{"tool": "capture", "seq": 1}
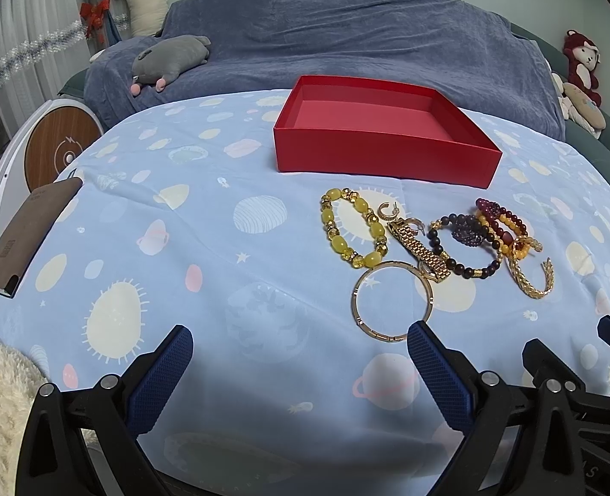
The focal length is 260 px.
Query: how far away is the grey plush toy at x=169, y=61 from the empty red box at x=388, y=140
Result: 1116 mm
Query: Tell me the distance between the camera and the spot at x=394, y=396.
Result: 125 mm
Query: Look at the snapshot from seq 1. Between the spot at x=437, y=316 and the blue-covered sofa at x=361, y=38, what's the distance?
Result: 1309 mm
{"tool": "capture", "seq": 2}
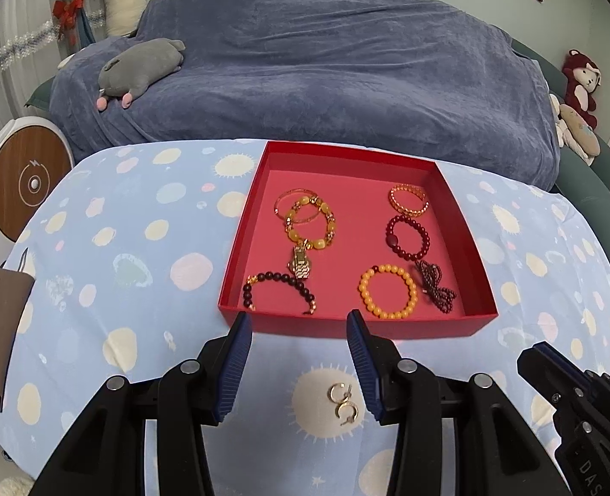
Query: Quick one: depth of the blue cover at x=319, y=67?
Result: 894 mm
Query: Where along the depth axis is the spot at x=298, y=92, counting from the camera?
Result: 741 mm
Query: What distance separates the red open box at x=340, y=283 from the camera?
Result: 261 mm
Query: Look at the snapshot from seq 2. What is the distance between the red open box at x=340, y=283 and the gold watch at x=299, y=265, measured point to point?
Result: 44 mm
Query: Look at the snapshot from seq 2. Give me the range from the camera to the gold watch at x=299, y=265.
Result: 259 mm
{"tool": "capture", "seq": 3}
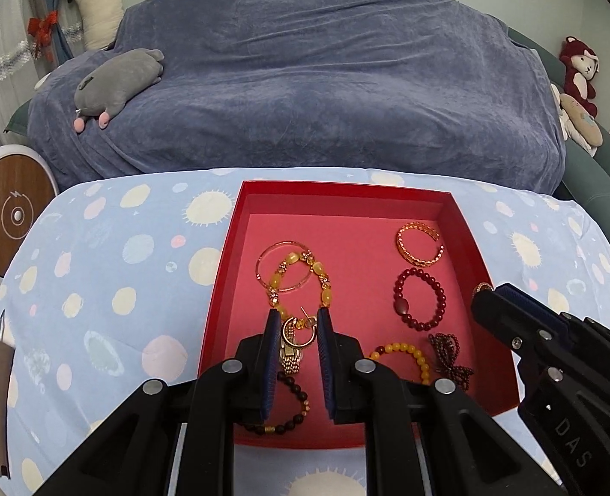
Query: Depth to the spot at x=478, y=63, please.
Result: 785 mm
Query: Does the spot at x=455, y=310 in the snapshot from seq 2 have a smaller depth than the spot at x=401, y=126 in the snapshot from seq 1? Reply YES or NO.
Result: YES
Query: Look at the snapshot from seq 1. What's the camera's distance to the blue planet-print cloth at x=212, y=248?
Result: 199 mm
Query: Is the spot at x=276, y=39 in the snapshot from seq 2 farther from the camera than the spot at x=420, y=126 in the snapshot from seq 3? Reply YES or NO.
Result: YES
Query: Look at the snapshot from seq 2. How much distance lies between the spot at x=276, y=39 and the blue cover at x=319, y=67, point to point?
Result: 255 mm
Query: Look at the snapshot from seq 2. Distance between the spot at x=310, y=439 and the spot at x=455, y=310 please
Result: 191 mm
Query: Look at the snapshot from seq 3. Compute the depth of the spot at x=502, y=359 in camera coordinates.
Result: 164 mm
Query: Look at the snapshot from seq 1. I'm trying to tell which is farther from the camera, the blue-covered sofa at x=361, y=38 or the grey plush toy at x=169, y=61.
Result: The blue-covered sofa
